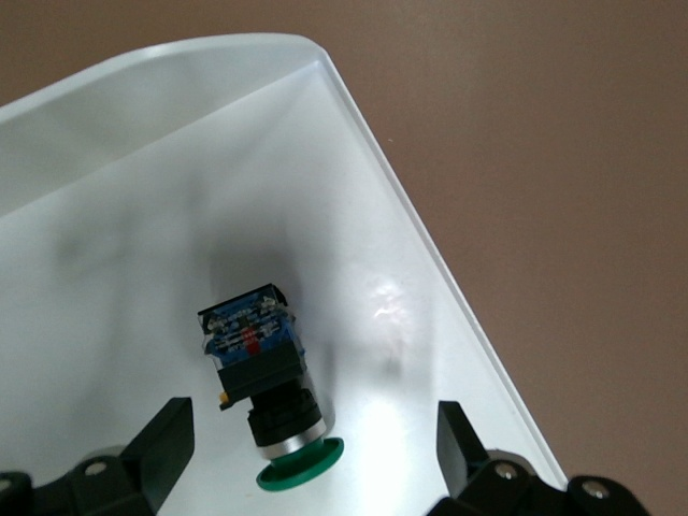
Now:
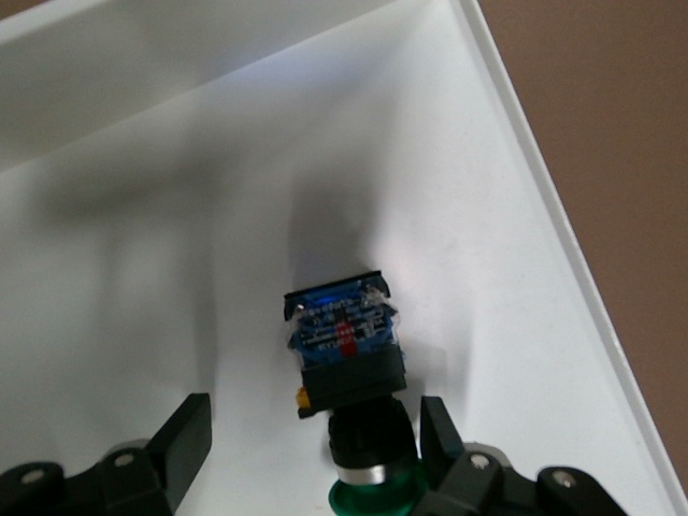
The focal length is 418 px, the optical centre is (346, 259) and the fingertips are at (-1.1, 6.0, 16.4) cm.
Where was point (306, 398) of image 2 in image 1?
[224, 393]
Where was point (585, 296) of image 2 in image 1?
[452, 292]
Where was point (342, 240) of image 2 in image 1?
[252, 262]
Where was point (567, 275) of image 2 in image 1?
[434, 276]
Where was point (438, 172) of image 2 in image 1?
[325, 203]
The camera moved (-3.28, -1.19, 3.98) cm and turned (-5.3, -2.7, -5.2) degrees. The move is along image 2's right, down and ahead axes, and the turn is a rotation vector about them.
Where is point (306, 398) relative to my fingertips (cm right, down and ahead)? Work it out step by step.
In image 1: (224, 393)
Lens distortion: small
With the camera's turn undone = (224, 393) rotated by (5.3, 2.7, 5.2) degrees = (238, 340)
Disparity in x = 238 - 306 = -68 px
Pixels from centre = 238 - 346 = -108 px
Depth = (focal length * move right - pixels from centre * move ahead) / disparity = (418 * (-3.28) - (-108) * 3.98) / (-68) = (-1371.04 - (-429.84)) / (-68) = -941.2 / (-68) = 13.8 cm
Right of the camera = (x - centre x) * depth / focal length = (306 - 346) * 13.8 / 418 = -1.3 cm
Down from the camera = (y - centre y) * depth / focal length = (398 - 259) * 13.8 / 418 = 4.6 cm
From the fingertips = (right, down, depth) - fingertips = (-1.3, 4.6, 13.8) - (-1.1, 6.0, 16.4) = (-0.2, -1.4, -2.6) cm
Between the fingers? maybe
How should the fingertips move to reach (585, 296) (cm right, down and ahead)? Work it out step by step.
In image 1: (452, 292)
Lens distortion: small
With the camera's turn undone = (452, 292) rotated by (5.3, 2.7, 5.2) degrees = (471, 264)
Disparity in x = 471 - 585 = -114 px
Pixels from centre = 471 - 346 = 125 px
Depth = (focal length * move right - pixels from centre * move ahead) / disparity = (418 * (-3.28) - 125 * 3.98) / (-114) = (-1371.04 - 497.5) / (-114) = -1868.54 / (-114) = 16.4 cm
Right of the camera = (x - centre x) * depth / focal length = (585 - 346) * 16.4 / 418 = 9.4 cm
Down from the camera = (y - centre y) * depth / focal length = (296 - 259) * 16.4 / 418 = 1.5 cm
From the fingertips = (right, down, depth) - fingertips = (9.4, 1.5, 16.4) - (-1.1, 6.0, 16.4) = (10.5, -4.5, 0.0) cm
Between the fingers? no
